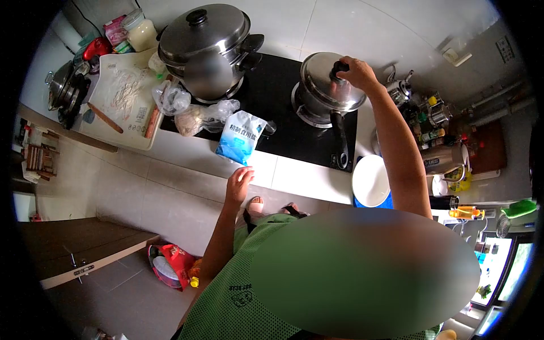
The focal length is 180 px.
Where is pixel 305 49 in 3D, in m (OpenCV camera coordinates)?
(0.119, -0.494, 0.641)

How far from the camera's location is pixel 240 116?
508 millimetres

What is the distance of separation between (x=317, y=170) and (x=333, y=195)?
4.16 inches

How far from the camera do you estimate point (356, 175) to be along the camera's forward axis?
1.737 ft

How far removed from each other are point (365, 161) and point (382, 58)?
0.488 metres

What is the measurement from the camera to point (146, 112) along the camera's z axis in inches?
21.12

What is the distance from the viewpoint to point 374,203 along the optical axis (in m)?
0.566

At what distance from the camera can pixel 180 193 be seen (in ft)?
4.053

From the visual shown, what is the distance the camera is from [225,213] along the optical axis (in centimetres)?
39.6

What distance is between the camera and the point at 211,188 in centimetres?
124.3

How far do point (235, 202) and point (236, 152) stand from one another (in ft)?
0.551

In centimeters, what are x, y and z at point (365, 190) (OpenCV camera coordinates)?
(30.6, 9.8, 55.3)

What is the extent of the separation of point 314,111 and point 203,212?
1159 millimetres

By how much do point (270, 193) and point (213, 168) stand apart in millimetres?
804

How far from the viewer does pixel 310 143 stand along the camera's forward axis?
0.756 meters

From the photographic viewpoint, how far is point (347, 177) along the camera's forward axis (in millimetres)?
582

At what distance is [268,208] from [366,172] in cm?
89.6

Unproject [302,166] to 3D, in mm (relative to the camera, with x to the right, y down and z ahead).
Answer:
(80, 12, 579)
